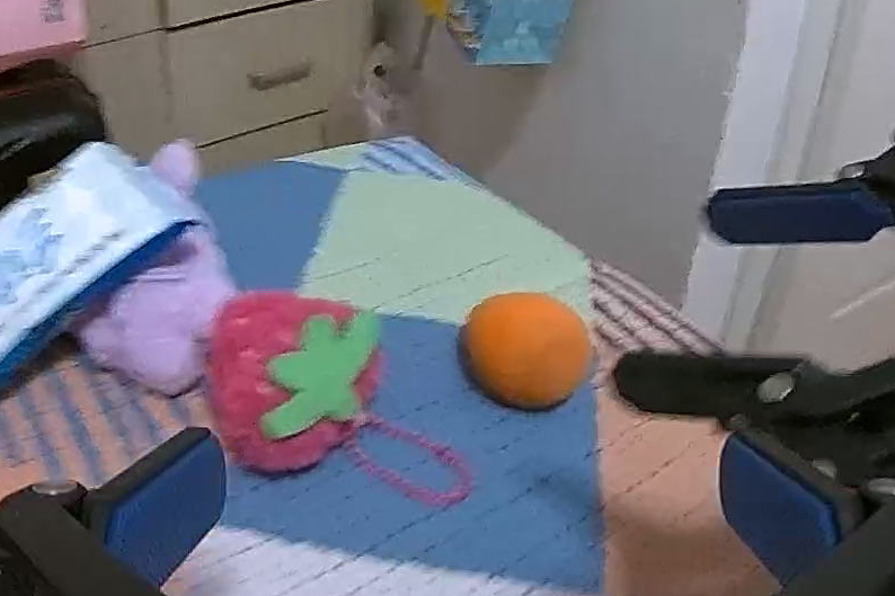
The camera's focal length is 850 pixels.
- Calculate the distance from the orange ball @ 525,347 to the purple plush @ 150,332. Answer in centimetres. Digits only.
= 13.3
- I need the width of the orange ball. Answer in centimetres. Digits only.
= 4.6
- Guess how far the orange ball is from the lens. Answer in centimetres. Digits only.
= 29.0
